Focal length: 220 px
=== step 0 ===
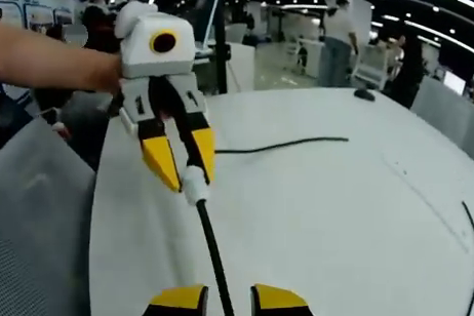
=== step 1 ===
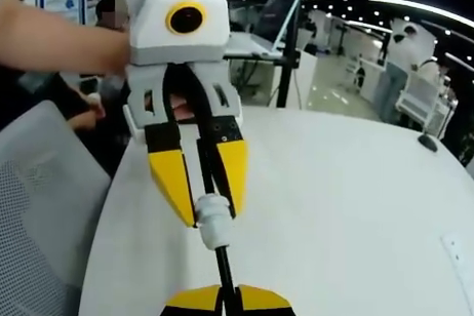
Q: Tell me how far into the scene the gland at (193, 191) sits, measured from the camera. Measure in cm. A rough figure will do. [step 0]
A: 17 centimetres
